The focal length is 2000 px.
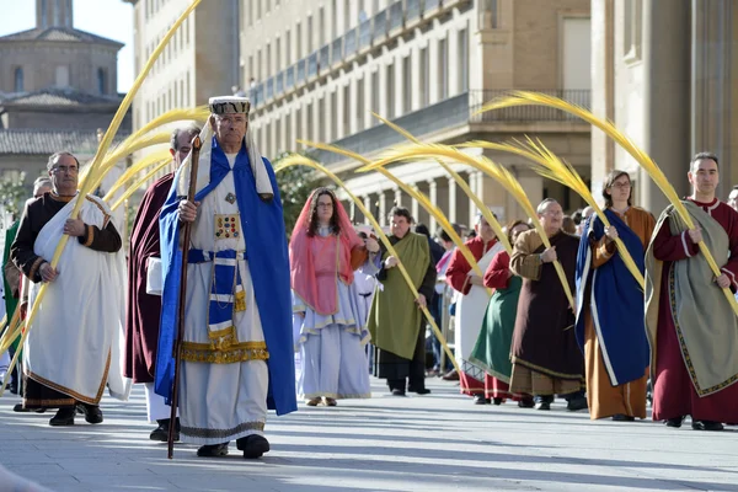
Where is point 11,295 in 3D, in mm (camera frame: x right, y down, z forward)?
(-3372, 470, 18844)

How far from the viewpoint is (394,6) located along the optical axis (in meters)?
57.9

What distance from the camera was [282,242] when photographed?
38.6 feet

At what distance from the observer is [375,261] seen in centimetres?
2108

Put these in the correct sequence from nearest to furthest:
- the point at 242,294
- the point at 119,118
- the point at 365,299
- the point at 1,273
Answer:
the point at 242,294, the point at 119,118, the point at 1,273, the point at 365,299

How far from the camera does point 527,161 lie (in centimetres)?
4888

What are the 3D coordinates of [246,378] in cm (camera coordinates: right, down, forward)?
(-70, 76, 1149)

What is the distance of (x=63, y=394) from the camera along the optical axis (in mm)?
14742

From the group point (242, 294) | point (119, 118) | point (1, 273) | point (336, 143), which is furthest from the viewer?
point (336, 143)

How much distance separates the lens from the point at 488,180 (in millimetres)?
49781

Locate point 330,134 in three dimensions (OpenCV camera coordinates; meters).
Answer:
(-1.32, -3.80, 68.19)

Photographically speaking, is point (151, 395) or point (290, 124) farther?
point (290, 124)

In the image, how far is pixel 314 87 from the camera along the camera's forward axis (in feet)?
234

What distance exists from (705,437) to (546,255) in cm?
381

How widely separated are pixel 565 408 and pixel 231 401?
7.03m

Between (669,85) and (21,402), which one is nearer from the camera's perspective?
(21,402)

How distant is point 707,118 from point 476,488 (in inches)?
662

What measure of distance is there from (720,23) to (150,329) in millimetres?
14390

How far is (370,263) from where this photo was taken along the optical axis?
1964 centimetres

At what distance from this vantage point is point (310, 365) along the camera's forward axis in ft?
61.0

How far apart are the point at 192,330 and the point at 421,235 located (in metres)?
10.0

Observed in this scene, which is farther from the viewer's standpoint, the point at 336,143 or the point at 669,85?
the point at 336,143

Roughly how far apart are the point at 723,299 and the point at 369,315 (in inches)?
291
